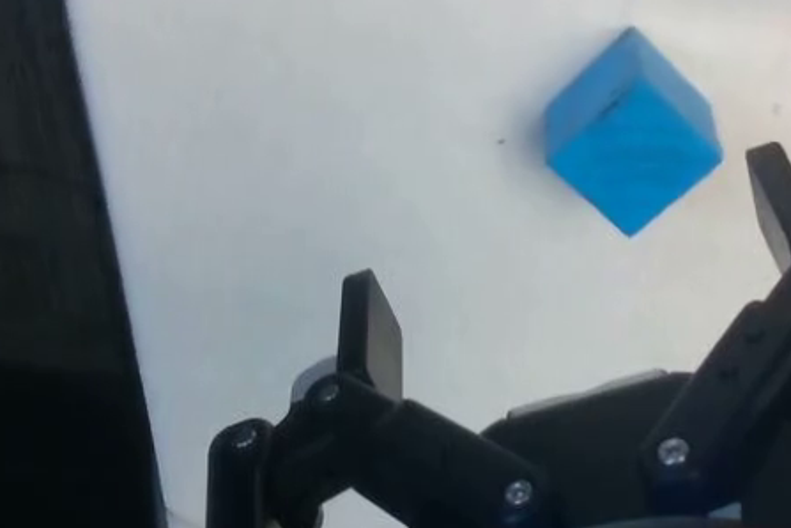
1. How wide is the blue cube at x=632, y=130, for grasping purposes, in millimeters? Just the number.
67
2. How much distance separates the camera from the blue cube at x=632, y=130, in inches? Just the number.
16.0
